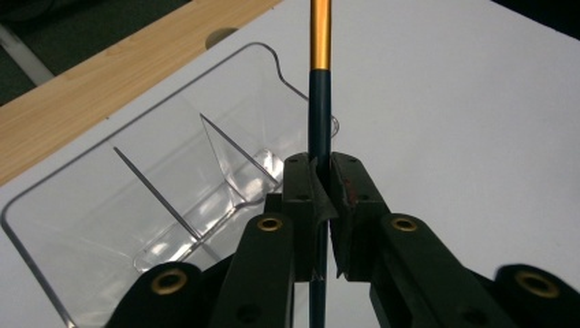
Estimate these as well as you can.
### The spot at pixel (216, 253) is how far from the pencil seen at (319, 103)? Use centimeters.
14.2 centimeters

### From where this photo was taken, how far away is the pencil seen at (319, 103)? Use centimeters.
9.1 centimeters

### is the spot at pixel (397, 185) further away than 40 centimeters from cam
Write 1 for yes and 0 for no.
0

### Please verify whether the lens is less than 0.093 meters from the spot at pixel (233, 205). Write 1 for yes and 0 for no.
0

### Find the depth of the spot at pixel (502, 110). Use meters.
0.265 meters

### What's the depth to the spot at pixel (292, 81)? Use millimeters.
271 millimeters

